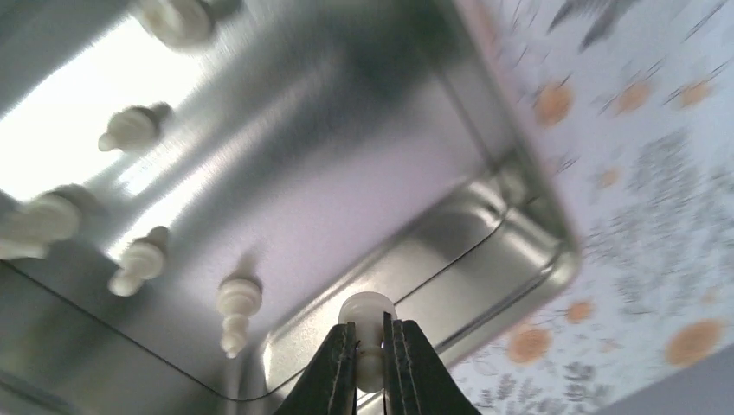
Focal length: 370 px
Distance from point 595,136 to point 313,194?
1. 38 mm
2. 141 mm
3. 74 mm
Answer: 2. 141 mm
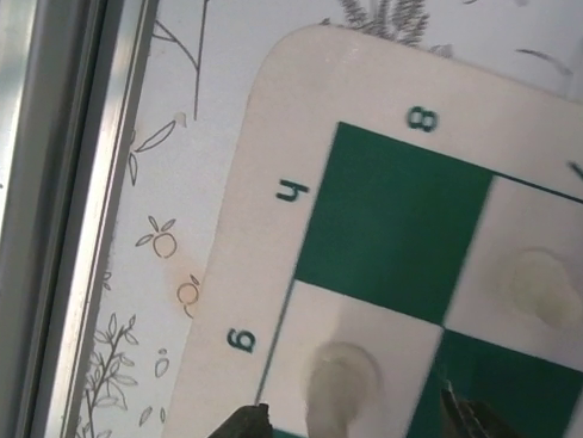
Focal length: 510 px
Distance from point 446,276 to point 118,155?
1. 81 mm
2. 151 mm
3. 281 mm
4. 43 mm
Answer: 1. 81 mm
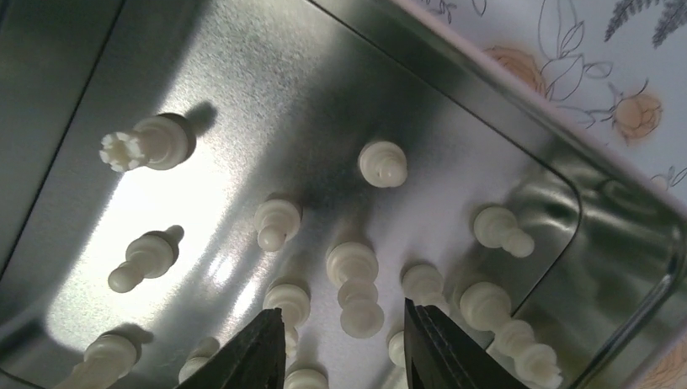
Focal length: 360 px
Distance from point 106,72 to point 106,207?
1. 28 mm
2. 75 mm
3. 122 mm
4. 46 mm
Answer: 4. 46 mm
